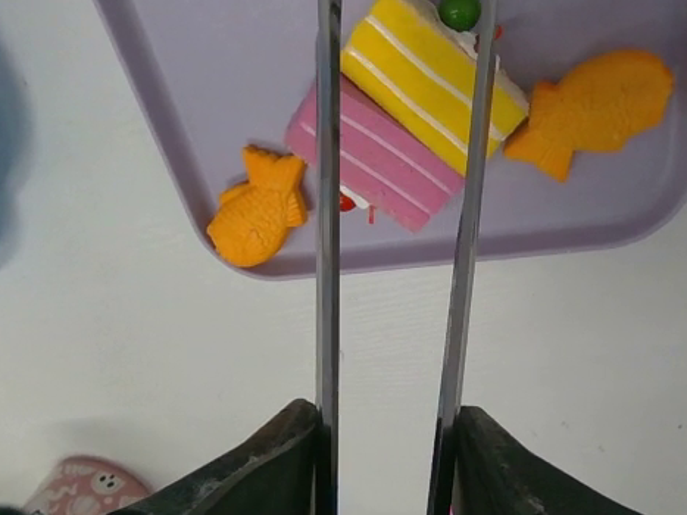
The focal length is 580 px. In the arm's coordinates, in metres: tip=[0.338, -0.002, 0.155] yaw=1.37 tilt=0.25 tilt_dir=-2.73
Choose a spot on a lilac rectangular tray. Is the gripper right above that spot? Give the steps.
Lilac rectangular tray: at (216, 61)
Going straight down, the gripper lands at: (428, 221)
Error right in the image: about -0.091 m
Error up in the image: about 0.052 m
Image right, in the arm's axes = (cos(yaw), sin(yaw)) = (cos(1.37), sin(1.37)) = (0.199, 0.980)
Image up, in the arm's axes = (-sin(yaw), cos(yaw)) = (-0.980, 0.199)
Move = error right * image right + error up * image up = -0.091 * (0.199, 0.980) + 0.052 * (-0.980, 0.199) = (-0.069, -0.079) m
Goal = tip + move = (0.338, -0.002) + (-0.069, -0.079) = (0.269, -0.081) m
Distance to move = sqrt((-0.069)^2 + (-0.079)^2) = 0.105 m
Lined up (within 0.02 m)? 0.105 >= 0.02, so no
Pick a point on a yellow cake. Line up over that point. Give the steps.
Yellow cake: at (417, 65)
Going straight down, the gripper lands at: (428, 221)
Error right in the image: about -0.006 m
Error up in the image: about 0.059 m
Image right, in the arm's axes = (cos(yaw), sin(yaw)) = (cos(1.37), sin(1.37)) = (0.199, 0.980)
Image up, in the arm's axes = (-sin(yaw), cos(yaw)) = (-0.980, 0.199)
Move = error right * image right + error up * image up = -0.006 * (0.199, 0.980) + 0.059 * (-0.980, 0.199) = (-0.059, 0.006) m
Goal = tip + move = (0.338, -0.002) + (-0.059, 0.006) = (0.279, 0.004) m
Distance to move = sqrt((-0.059)^2 + 0.006^2) = 0.059 m
Lined up before the move (within 0.02 m)? 0.059 >= 0.02, so no
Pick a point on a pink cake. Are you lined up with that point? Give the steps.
Pink cake: at (387, 167)
Going straight down, the gripper lands at: (428, 221)
Error right in the image: about -0.017 m
Error up in the image: about 0.022 m
Image right, in the arm's axes = (cos(yaw), sin(yaw)) = (cos(1.37), sin(1.37)) = (0.199, 0.980)
Image up, in the arm's axes = (-sin(yaw), cos(yaw)) = (-0.980, 0.199)
Move = error right * image right + error up * image up = -0.017 * (0.199, 0.980) + 0.022 * (-0.980, 0.199) = (-0.025, -0.012) m
Goal = tip + move = (0.338, -0.002) + (-0.025, -0.012) = (0.313, -0.014) m
Distance to move = sqrt((-0.025)^2 + (-0.012)^2) = 0.028 m
Lined up (within 0.02 m)? 0.028 >= 0.02, so no
